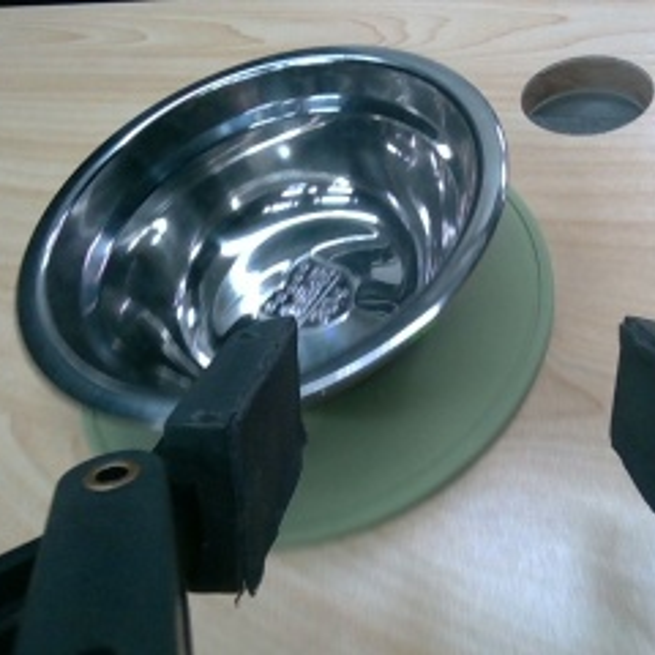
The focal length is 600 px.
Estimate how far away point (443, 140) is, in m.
0.177
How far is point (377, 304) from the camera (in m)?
0.187
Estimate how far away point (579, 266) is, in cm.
18.6
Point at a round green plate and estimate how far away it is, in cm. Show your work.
Position in the image: (408, 427)
Edge pixels: (284, 544), (550, 267)
Size in pixels = √((550 - 284)² + (544 - 267)²) = 384 px
Actual size ≈ 11.0 cm
Depth = focal length × actual size / size in pixels = 600 × 11.0 / 384 = 17.2 cm
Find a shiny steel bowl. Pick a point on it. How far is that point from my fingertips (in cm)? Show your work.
Where the fingertips would meet: pixel (452, 361), depth ≈ 11.2 cm
Shiny steel bowl: pixel (293, 197), depth ≈ 20.7 cm
Forward = object depth - fingertip depth = 20.7 - 11.2 = 9.5 cm
Right of the fingertips ≈ -4.8 cm
Down from the fingertips ≈ -5.1 cm
Straight-line distance = √(forward² + right² + down²) = √(9.5² + (-4.8)² + (-5.1)²) = 11.8 cm
